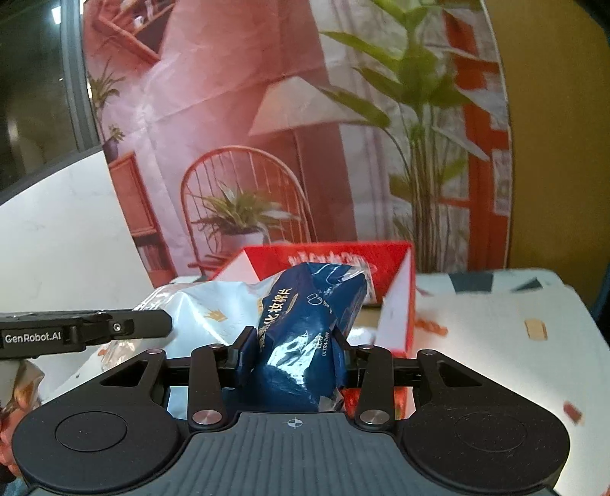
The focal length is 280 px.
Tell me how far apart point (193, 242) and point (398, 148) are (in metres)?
0.696

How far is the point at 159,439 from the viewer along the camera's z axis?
45 millimetres

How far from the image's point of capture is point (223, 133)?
27.25 inches

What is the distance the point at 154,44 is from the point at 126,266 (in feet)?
3.195

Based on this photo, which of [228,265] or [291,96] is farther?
[291,96]

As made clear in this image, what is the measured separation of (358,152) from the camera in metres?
0.609

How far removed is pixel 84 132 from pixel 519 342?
1.757 m

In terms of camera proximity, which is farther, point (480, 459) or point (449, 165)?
point (449, 165)

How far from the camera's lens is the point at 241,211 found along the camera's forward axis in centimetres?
80.0

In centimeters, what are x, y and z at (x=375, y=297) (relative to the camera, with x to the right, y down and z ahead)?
(14.5, 5.5, 48.4)

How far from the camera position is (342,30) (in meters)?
0.464

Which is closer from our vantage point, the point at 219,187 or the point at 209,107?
the point at 209,107

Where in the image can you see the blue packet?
(305, 336)

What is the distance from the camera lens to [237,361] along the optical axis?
0.298 ft

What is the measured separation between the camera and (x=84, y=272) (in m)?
1.059

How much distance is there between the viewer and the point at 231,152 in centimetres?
71.4

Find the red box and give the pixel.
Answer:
(397, 305)

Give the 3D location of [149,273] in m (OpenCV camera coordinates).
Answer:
(-0.608, 0.033, 1.092)

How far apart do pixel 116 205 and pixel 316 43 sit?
3.517 ft
